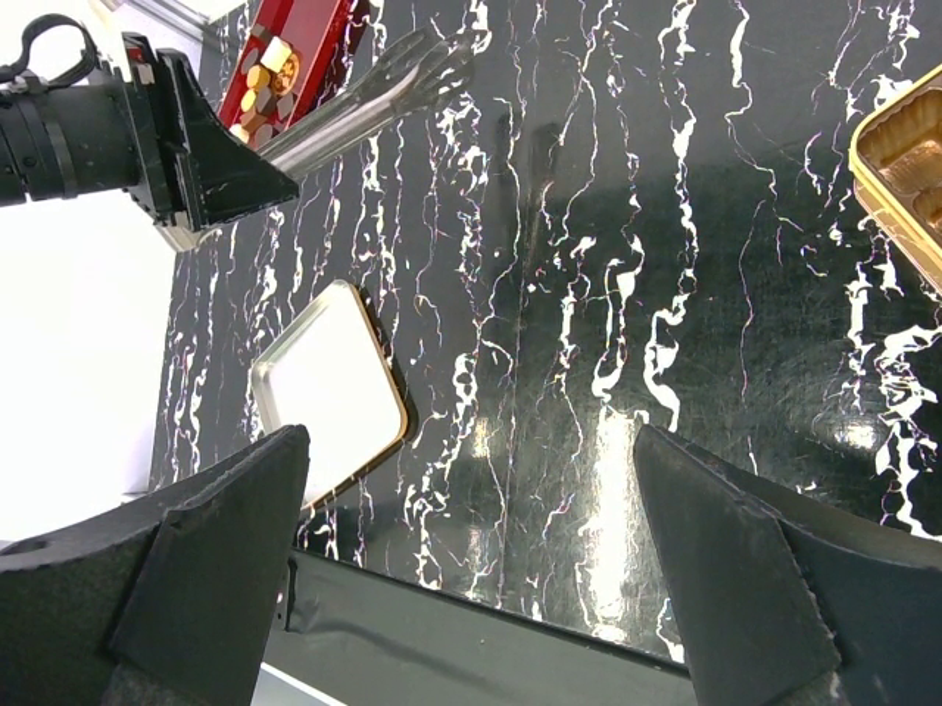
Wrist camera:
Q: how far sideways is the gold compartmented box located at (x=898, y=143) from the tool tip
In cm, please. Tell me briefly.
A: Probably 23.4 centimetres right.
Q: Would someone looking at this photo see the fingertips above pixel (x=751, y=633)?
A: Yes.
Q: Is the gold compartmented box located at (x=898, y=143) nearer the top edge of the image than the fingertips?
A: Yes.
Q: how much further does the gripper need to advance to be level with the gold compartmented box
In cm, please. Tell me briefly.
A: 20.9 centimetres forward.
